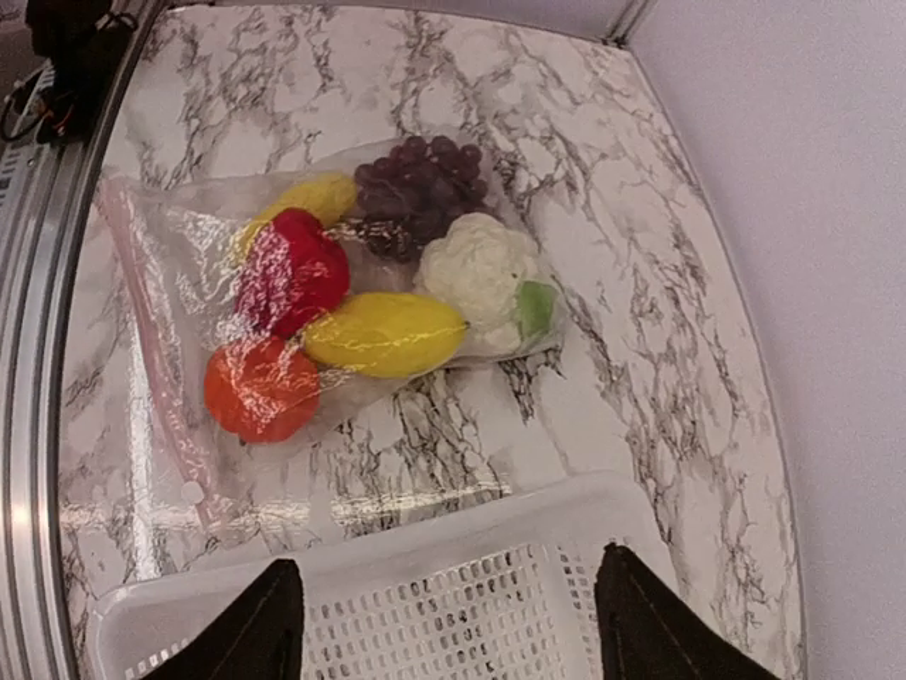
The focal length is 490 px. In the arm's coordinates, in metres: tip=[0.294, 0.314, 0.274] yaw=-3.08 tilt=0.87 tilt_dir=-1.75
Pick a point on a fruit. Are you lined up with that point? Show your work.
Fruit: pixel (382, 333)
Spot straight below the gripper: (363, 546)
Gap right in the picture ≈ 0.014 m
Gap up in the picture ≈ 0.133 m
Picture right, in the arm's axes = (cos(yaw), sin(yaw)) = (cos(-3.08), sin(-3.08)) = (-0.998, -0.062)
Picture up, in the arm's axes = (-sin(yaw), cos(yaw)) = (0.062, -0.998)
Move = gap right × picture right + gap up × picture up = 0.014 × (-0.998, -0.062) + 0.133 × (0.062, -0.998) = (-0.006, -0.134) m
Target = tip + move = (0.294, 0.314) + (-0.006, -0.134) = (0.288, 0.180) m
Length of the move = √((-0.006)² + (-0.134)²) = 0.134 m
Lined up (within 0.02 m)? 0.134 ≥ 0.02, so no
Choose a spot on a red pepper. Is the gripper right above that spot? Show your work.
Red pepper: pixel (293, 279)
Spot straight below the gripper: (363, 546)
Gap right in the picture ≈ -0.048 m
Gap up in the picture ≈ 0.166 m
Picture right, in the arm's axes = (cos(yaw), sin(yaw)) = (cos(-3.08), sin(-3.08)) = (-0.998, -0.062)
Picture up, in the arm's axes = (-sin(yaw), cos(yaw)) = (0.062, -0.998)
Move = gap right × picture right + gap up × picture up = -0.048 × (-0.998, -0.062) + 0.166 × (0.062, -0.998) = (0.058, -0.163) m
Target = tip + move = (0.294, 0.314) + (0.058, -0.163) = (0.352, 0.151) m
Length of the move = √(0.058² + (-0.163)²) = 0.173 m
Lined up (within 0.02 m)? 0.173 ≥ 0.02, so no
